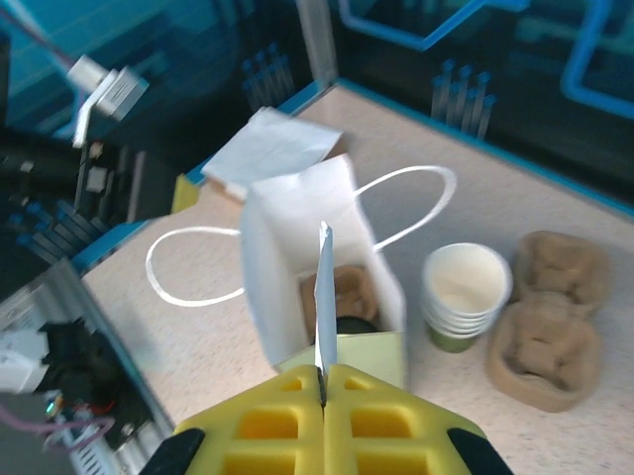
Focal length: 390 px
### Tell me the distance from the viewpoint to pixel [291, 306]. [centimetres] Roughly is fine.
approx. 52 centimetres

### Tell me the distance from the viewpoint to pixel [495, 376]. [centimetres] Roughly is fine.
approx. 45 centimetres

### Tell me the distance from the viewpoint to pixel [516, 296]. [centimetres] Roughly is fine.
approx. 49 centimetres

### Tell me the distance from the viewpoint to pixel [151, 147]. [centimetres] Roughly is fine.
approx. 79 centimetres

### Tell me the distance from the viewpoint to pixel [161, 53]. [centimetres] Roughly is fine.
approx. 70 centimetres

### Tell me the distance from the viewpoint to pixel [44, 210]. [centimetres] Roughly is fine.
approx. 71 centimetres

